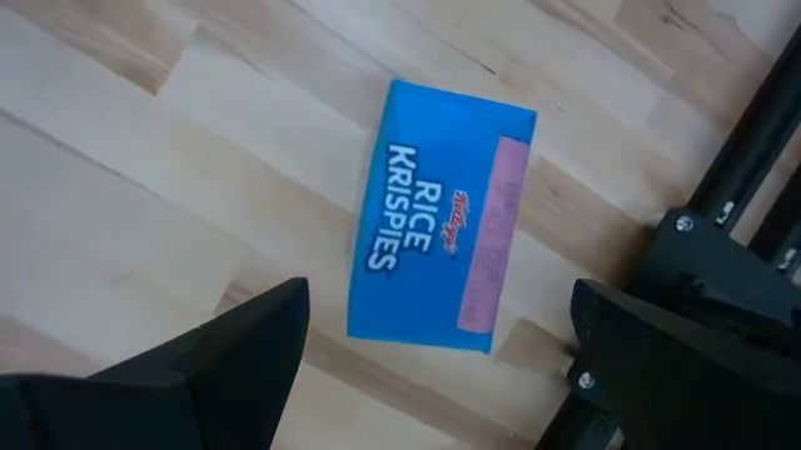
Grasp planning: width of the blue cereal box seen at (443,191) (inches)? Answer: I'd put it at 1.6 inches.
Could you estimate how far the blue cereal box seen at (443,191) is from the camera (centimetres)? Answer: Close to 10.9 centimetres.
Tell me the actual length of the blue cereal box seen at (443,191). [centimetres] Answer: Approximately 6.9 centimetres.
